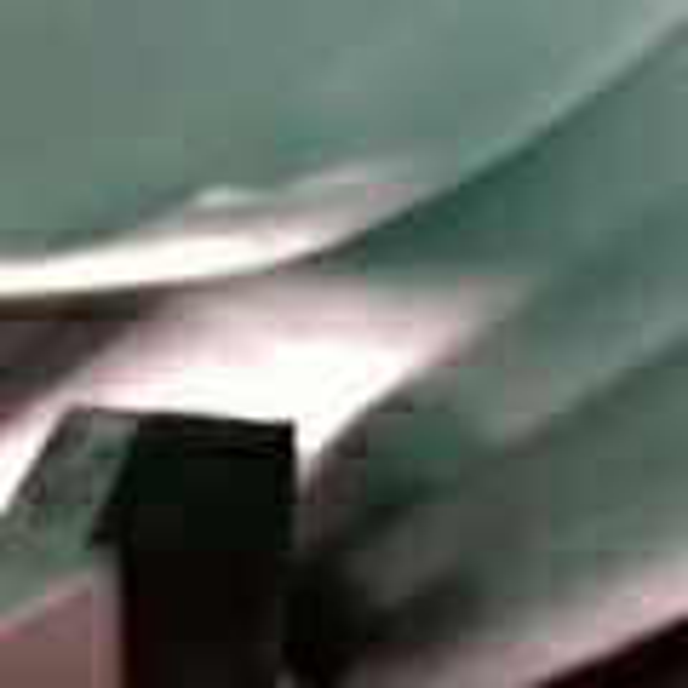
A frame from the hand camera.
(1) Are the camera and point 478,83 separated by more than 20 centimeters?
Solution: No
